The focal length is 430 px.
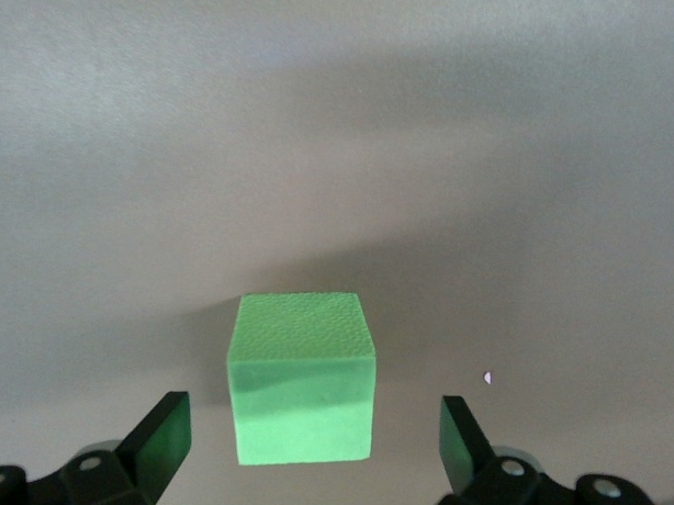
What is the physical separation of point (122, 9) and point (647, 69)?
9.30 inches

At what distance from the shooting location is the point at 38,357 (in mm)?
227

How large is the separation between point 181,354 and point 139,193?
90 mm

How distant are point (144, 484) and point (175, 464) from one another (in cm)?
2.1

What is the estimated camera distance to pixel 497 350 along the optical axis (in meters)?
0.252

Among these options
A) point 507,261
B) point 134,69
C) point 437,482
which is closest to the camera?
point 134,69

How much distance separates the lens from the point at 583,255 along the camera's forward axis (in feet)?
0.767

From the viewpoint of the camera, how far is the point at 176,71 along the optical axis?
0.599ft

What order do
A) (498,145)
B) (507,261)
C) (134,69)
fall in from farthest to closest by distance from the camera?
1. (507,261)
2. (498,145)
3. (134,69)

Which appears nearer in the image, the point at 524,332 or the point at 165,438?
the point at 165,438

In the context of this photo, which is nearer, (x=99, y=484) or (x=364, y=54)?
(x=99, y=484)

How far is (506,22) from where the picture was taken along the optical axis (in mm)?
187

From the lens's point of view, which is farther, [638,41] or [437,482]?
[437,482]

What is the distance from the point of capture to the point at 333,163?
0.203m

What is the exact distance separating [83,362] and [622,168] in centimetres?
30.4

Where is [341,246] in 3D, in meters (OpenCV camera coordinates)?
(0.003, -0.003, 0.219)

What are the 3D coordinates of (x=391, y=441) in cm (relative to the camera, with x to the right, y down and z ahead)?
(3.5, 12.2, 27.2)

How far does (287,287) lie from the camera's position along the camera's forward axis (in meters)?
0.225

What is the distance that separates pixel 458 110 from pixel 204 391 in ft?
0.667

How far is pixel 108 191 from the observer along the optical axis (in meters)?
0.199

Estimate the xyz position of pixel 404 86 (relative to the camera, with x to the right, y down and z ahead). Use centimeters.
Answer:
(3.1, -7.6, 19.3)

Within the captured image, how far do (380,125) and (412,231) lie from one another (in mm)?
56

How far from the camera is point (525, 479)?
3.91 inches
